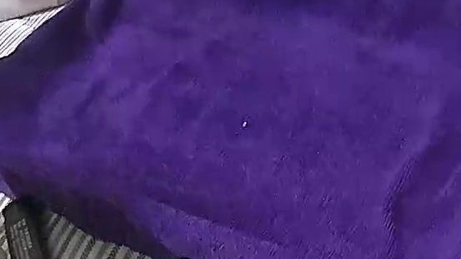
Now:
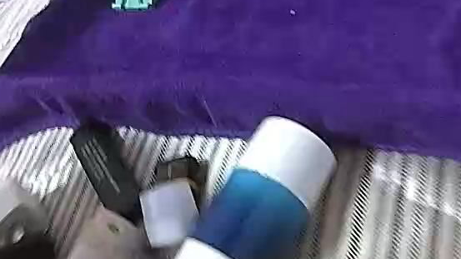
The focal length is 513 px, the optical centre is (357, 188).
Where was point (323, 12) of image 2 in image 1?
[276, 130]
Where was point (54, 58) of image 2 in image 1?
[5, 116]
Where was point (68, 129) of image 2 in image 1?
[5, 197]
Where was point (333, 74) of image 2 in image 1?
[268, 208]
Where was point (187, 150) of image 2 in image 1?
out of view
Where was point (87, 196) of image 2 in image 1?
out of view
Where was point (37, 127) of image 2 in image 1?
out of view
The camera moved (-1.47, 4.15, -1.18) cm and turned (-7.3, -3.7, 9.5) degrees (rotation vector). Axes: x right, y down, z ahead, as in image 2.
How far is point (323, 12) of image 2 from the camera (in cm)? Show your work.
Match in image 1: (276, 130)
Lens distortion: too large to triangulate
Estimated depth ≈ 28.1 cm
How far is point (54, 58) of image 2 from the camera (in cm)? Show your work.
Match in image 1: (5, 116)
Lens distortion: too large to triangulate
Estimated depth ≈ 30.7 cm
